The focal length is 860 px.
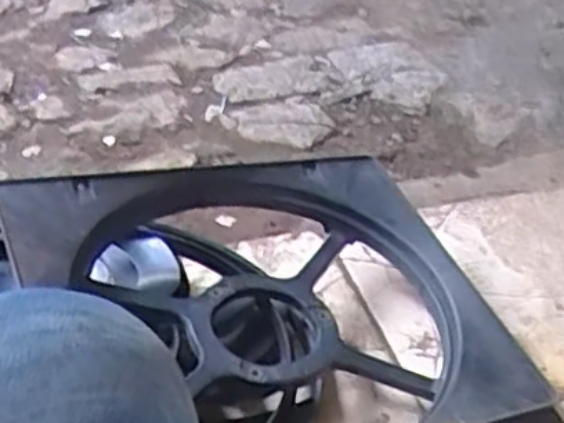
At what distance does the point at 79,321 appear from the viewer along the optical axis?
0.300 metres

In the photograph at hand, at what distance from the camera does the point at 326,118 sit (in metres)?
1.481

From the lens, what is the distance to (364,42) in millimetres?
1665

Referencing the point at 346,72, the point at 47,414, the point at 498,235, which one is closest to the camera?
the point at 47,414

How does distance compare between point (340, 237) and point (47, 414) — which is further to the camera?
point (340, 237)

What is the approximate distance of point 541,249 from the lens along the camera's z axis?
1155 millimetres

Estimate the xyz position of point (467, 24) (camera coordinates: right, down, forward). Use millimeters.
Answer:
(387, -390, 1773)

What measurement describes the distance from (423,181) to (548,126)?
10.86 inches

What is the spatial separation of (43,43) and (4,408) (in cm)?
152.8

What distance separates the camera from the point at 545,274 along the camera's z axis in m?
1.104

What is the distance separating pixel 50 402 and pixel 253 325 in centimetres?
69.4

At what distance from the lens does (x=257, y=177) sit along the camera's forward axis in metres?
1.017

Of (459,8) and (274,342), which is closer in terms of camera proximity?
(274,342)

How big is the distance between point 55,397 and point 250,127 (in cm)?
115.8

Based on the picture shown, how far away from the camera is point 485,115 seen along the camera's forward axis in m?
1.408

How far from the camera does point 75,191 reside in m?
0.926

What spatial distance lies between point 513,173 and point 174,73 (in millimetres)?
644

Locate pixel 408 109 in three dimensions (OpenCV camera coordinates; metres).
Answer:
(0.222, -0.178, 1.496)

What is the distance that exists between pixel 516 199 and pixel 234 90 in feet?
1.823

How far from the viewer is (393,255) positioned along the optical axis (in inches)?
39.12

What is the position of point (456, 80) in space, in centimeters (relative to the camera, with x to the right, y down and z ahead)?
(31.1, -23.3, 151.6)

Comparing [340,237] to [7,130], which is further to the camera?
[7,130]

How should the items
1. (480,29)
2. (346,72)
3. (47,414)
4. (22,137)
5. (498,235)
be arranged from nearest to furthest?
(47,414) → (498,235) → (22,137) → (346,72) → (480,29)
